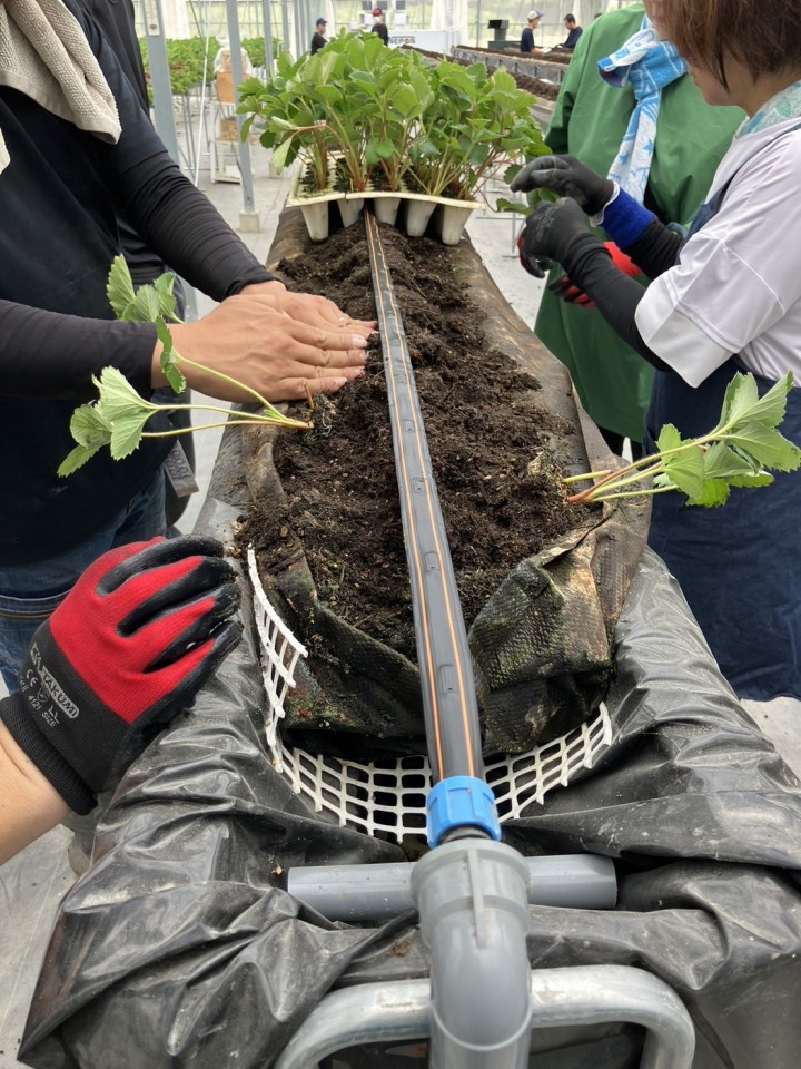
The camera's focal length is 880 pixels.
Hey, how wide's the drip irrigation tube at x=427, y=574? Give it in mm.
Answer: 31 millimetres
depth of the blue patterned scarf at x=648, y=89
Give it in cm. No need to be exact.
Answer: 131 centimetres
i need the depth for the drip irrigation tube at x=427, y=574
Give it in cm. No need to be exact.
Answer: 70 centimetres
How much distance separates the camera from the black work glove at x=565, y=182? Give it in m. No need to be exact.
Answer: 1.29 metres
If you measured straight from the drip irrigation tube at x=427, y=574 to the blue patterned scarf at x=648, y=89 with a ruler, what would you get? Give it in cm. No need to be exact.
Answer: 98 centimetres
